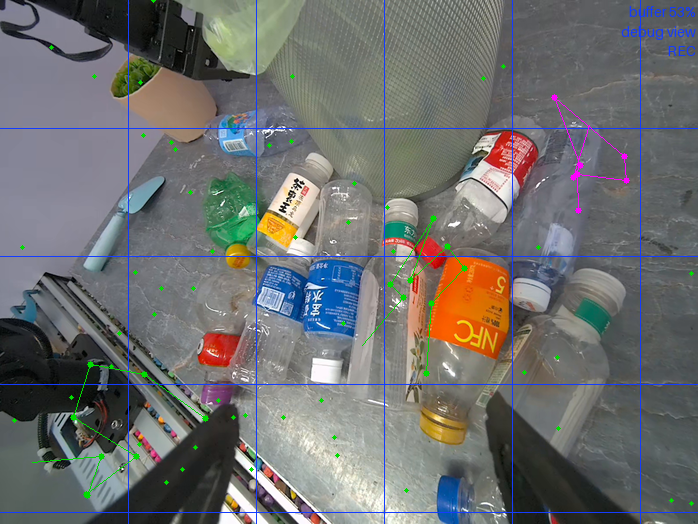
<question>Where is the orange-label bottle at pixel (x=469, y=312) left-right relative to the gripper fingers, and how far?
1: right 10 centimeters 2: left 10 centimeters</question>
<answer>1</answer>
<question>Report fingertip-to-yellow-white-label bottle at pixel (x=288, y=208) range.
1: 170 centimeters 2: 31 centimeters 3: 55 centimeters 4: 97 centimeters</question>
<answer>2</answer>
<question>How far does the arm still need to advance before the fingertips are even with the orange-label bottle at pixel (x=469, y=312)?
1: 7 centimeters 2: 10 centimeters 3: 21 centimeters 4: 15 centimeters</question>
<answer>4</answer>
